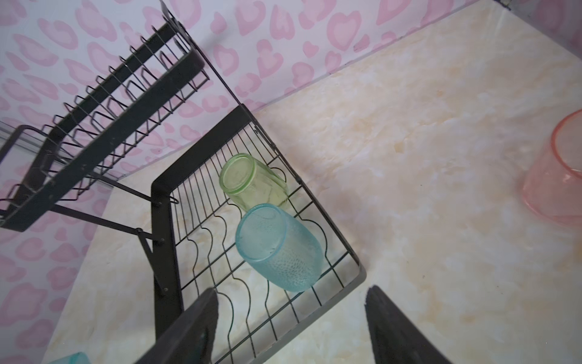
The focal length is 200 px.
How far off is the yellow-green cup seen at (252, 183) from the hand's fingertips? The yellow-green cup seen at (252, 183) lies roughly 8.0 inches from the fingertips.
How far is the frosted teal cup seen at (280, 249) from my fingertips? From the end effector fingertips to the frosted teal cup seen at (280, 249) it is 3.8 inches.
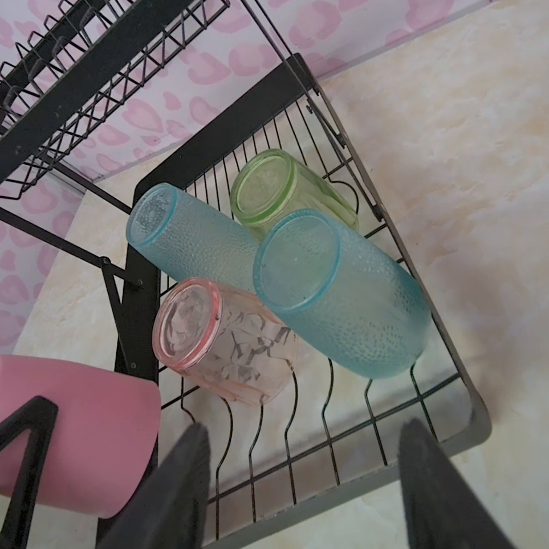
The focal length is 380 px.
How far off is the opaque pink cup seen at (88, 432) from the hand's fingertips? The opaque pink cup seen at (88, 432) lies roughly 7.9 inches from the fingertips.
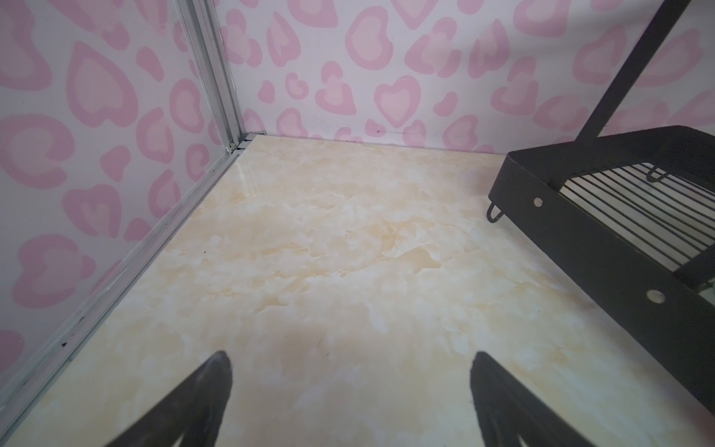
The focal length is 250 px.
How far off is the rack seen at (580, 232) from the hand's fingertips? The rack seen at (580, 232) lies roughly 8.5 inches from the fingertips.
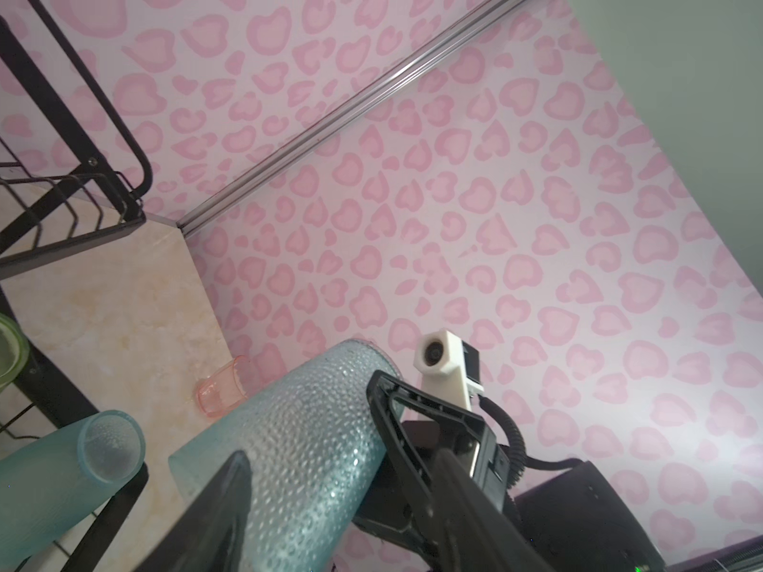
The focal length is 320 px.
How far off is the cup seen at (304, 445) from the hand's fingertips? The cup seen at (304, 445) lies roughly 1.8 inches from the fingertips.
